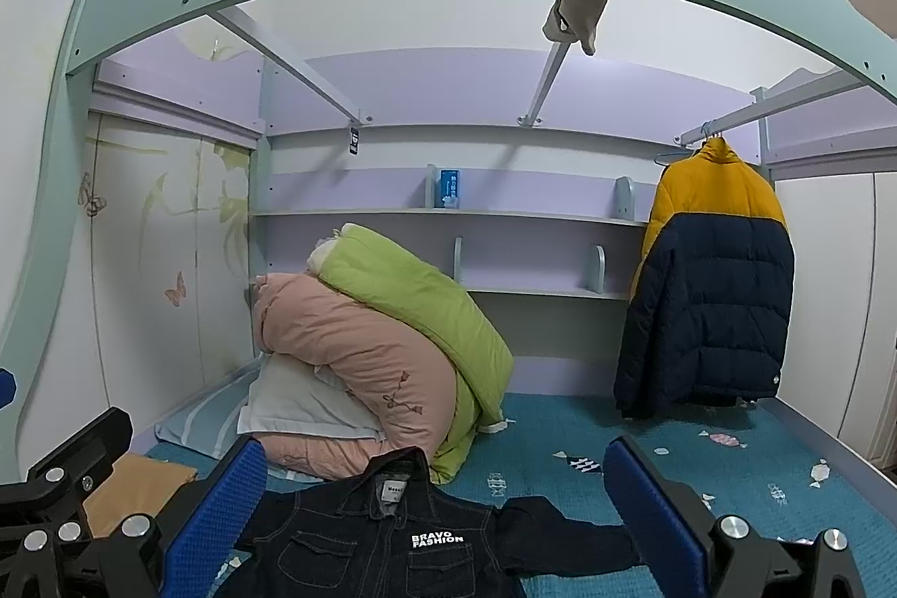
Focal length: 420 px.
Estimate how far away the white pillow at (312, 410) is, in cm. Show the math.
Real size ≈ 15.7 cm
Edges: (311, 435), (314, 368)
Apparent size = √((314 - 311)² + (435 - 368)²) = 67 px
Distance from the camera = focal length × real size / apparent size = 420 × 15.7 / 67 = 98.4 cm
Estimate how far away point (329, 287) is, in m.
0.947
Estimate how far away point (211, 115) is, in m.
0.997
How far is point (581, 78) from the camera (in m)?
1.161
